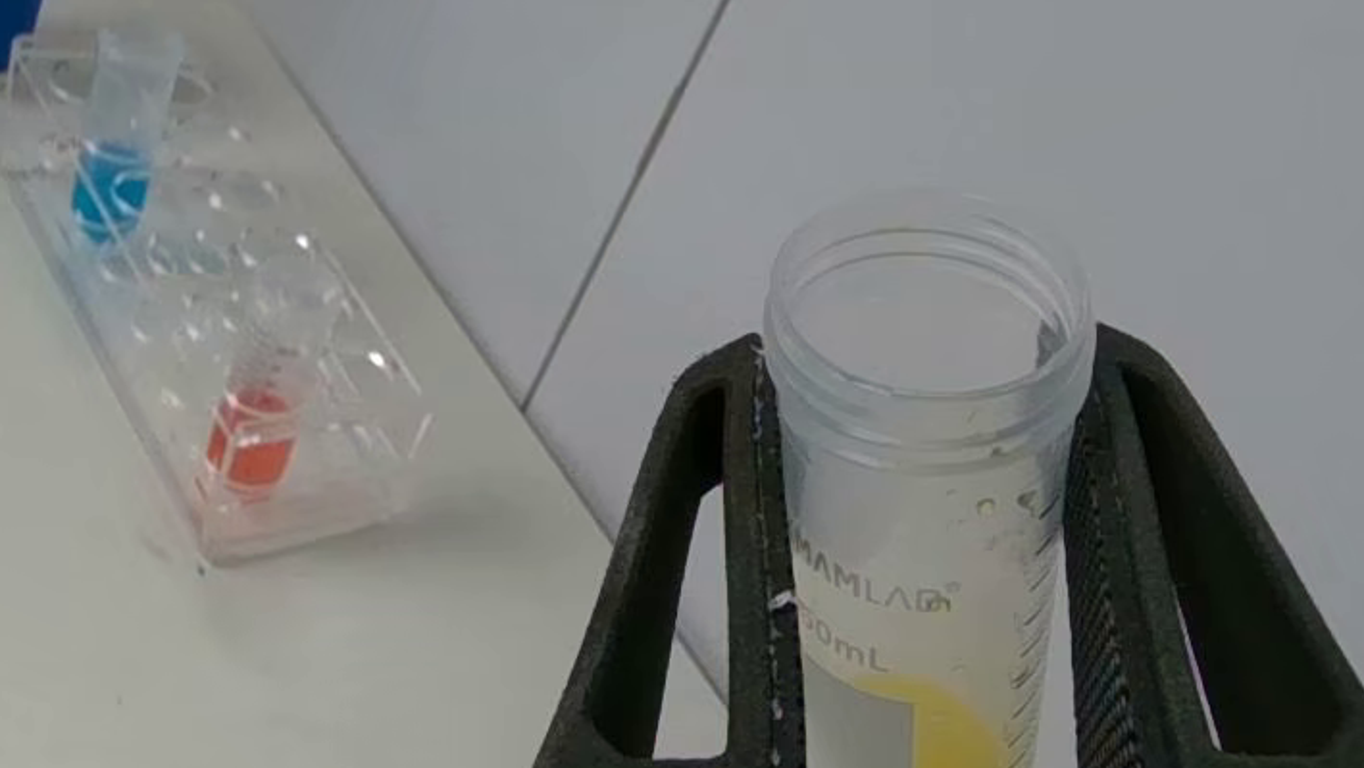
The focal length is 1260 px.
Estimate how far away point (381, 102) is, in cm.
67.3
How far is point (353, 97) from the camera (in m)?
0.690
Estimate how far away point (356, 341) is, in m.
0.603
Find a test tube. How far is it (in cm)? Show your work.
Position in the image: (137, 72)
Edges: (106, 243), (145, 27)
Size in the image = √((145 − 106)² + (243 − 27)²) = 219 px
Physical size ≈ 9.6 cm
Distance from the camera = focal length × physical size ÷ size in the image = 1260 × 9.6 ÷ 219 = 55.2 cm
